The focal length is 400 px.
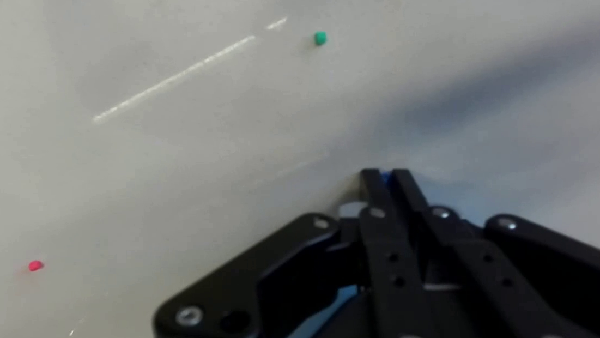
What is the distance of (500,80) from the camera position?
0.149 m

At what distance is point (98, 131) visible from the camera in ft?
0.535

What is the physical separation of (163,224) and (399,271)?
0.128m

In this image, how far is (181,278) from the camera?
0.203 meters

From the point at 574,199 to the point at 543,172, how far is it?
2.3cm

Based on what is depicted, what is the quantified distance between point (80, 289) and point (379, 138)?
0.168 m

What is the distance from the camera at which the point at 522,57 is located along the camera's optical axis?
0.144 m

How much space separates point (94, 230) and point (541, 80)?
20.1 cm

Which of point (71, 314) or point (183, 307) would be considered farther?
point (71, 314)

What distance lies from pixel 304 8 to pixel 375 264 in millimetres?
91

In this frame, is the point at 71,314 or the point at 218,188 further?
the point at 71,314

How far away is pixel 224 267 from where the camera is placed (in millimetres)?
101

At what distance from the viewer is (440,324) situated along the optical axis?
0.084m

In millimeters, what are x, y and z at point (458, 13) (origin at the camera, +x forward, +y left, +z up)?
(137, -55, 54)

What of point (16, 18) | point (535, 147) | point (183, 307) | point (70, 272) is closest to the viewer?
point (183, 307)

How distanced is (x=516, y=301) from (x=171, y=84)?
13.1 centimetres

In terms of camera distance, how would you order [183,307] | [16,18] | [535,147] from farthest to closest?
[535,147]
[16,18]
[183,307]

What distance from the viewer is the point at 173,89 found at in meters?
0.153

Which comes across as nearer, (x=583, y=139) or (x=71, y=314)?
(x=583, y=139)

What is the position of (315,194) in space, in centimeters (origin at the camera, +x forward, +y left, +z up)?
(17.6, -0.7, -1.1)

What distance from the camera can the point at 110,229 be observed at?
0.189 m

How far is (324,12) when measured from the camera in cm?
13.8

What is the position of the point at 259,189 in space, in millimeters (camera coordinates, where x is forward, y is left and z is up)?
(175, 18, -9)
